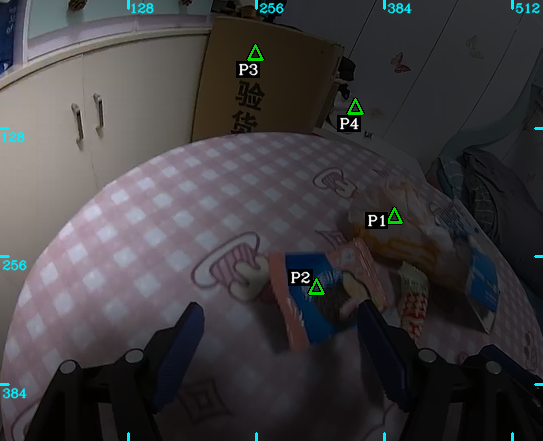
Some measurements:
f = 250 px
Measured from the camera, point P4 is 121.1 centimetres away.
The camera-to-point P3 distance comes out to 70.5 centimetres.
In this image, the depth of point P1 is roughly 15.8 centimetres.
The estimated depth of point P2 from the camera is 12.5 centimetres.
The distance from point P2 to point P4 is 134.0 centimetres.
